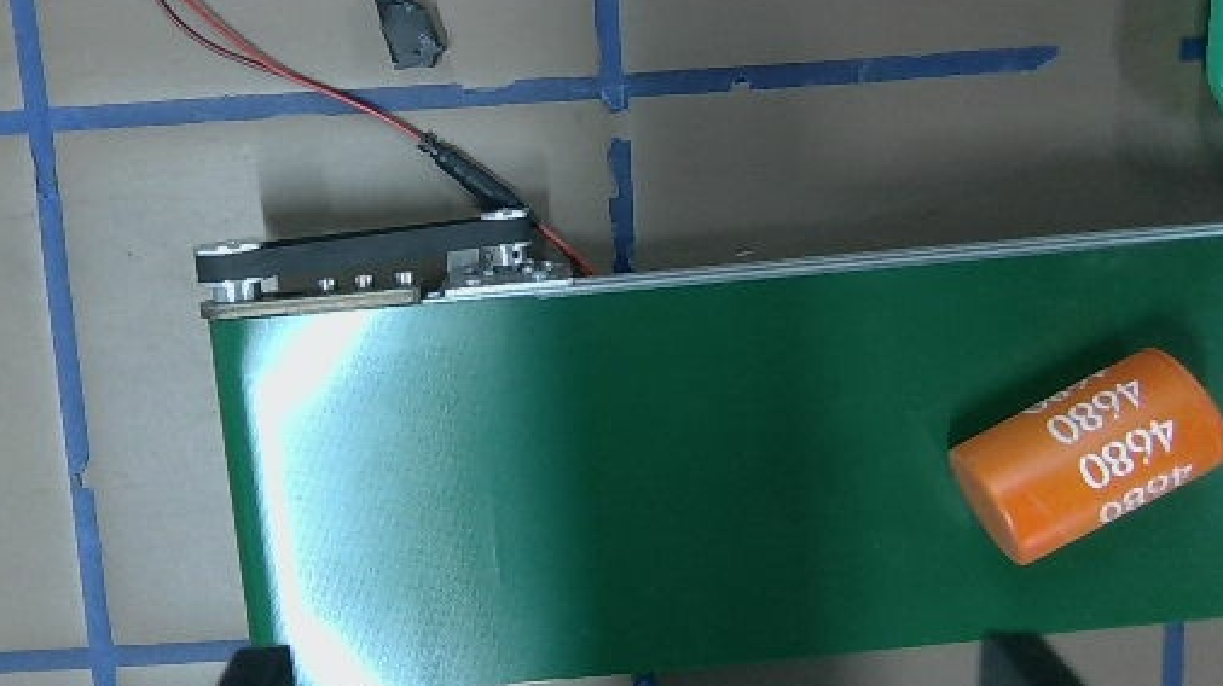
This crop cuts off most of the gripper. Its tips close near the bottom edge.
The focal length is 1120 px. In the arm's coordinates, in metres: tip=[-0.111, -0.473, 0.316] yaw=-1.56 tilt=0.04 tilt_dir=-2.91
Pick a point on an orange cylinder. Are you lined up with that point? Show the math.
Orange cylinder: pixel (1100, 450)
Spot straight below the gripper: (569, 321)
Error right in the image ≈ 0.192 m
Error up in the image ≈ -0.046 m
Image right, in the arm's axes = (cos(yaw), sin(yaw)) = (cos(-1.56), sin(-1.56)) = (0.011, -1.000)
Image up, in the arm's axes = (-sin(yaw), cos(yaw)) = (1.000, 0.011)
Move = error right × image right + error up × image up = 0.192 × (0.011, -1.000) + (-0.046) × (1.000, 0.011) = (-0.044, -0.193) m
New position = tip + move = (-0.111, -0.473) + (-0.044, -0.193) = (-0.155, -0.666) m
Length of the move = √((-0.044)² + (-0.193)²) = 0.198 m
Lined up (within 0.02 m)? 0.198 ≥ 0.02, so no
